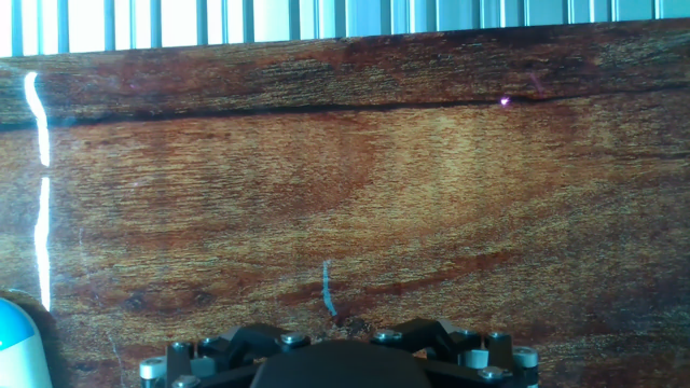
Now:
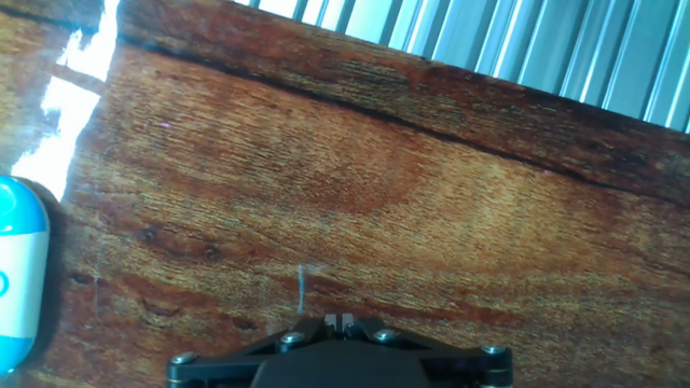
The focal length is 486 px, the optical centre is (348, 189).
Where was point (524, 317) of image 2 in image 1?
[519, 250]
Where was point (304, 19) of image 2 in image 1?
[210, 42]
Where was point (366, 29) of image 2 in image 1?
[274, 30]
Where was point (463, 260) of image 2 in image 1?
[443, 218]
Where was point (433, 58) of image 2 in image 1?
[348, 35]
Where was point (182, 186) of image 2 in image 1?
[151, 244]
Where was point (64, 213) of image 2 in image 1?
[47, 311]
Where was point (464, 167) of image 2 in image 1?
[413, 129]
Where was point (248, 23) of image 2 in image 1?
[157, 64]
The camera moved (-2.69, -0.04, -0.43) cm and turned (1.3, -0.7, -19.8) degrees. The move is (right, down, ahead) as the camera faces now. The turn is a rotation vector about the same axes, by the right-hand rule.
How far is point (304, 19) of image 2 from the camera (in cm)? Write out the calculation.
In image 1: (210, 42)
Lens distortion: small
Without the rotation = (210, 42) rotated by (-1.3, 0.7, 19.8) degrees = (273, 18)
Disparity in x = 273 - 304 = -31 px
Pixels from centre = 273 - 348 = -75 px
Depth = (focal length × move right - pixels from centre × move ahead) / disparity = (486 × (-2.69) - (-75) × (-0.43)) / (-31) = (-1307.34 - 32.25) / (-31) = -1339.59 / (-31) = 43.2 cm
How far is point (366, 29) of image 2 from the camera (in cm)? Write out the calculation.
In image 1: (274, 30)
Lens distortion: small
Without the rotation = (274, 30) rotated by (-1.3, 0.7, 19.8) degrees = (336, 28)
Disparity in x = 336 - 366 = -30 px
Pixels from centre = 336 - 348 = -12 px
Depth = (focal length × move right - pixels from centre × move ahead) / disparity = (486 × (-2.69) - (-12) × (-0.43)) / (-30) = (-1307.34 - 5.16) / (-30) = -1312.5 / (-30) = 43.8 cm
